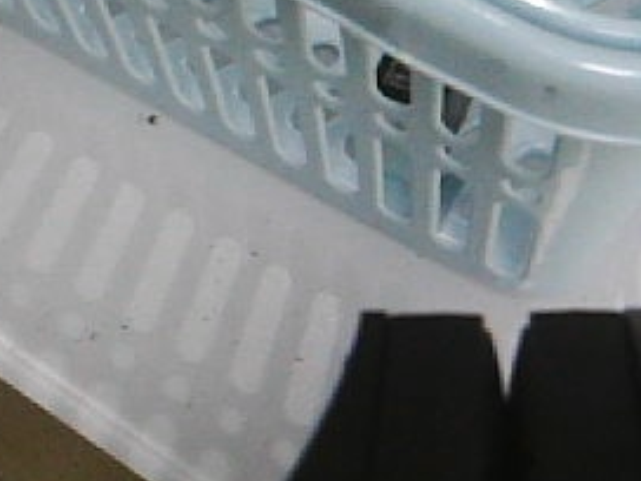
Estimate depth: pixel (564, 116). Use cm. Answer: Approximately 21.1 cm.
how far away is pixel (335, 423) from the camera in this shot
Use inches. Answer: Approximately 3.9 in.
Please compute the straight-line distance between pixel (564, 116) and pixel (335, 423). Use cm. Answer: Approximately 12.6 cm.
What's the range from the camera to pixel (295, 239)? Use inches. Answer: Approximately 15.5 in.
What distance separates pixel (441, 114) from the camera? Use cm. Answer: Approximately 28.8 cm.
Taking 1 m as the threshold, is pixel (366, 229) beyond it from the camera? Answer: No.
